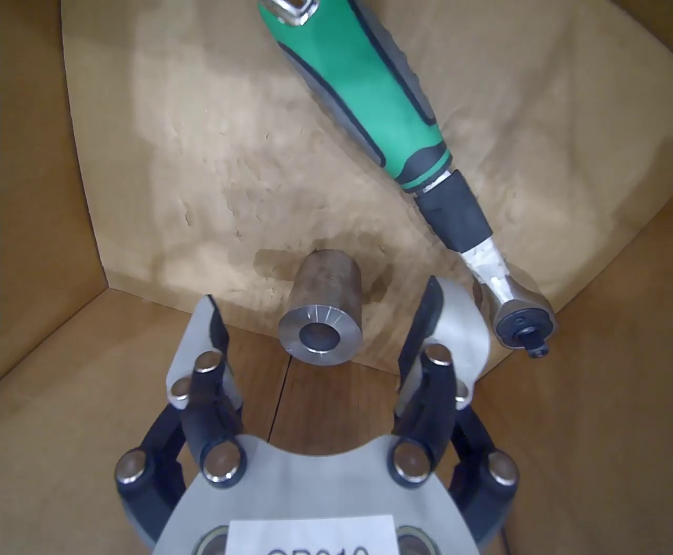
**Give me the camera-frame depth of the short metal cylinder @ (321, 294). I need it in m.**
approx. 0.116 meters

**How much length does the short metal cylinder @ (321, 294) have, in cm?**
approx. 6.1 centimeters

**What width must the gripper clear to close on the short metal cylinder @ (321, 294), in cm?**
approx. 3.6 centimeters

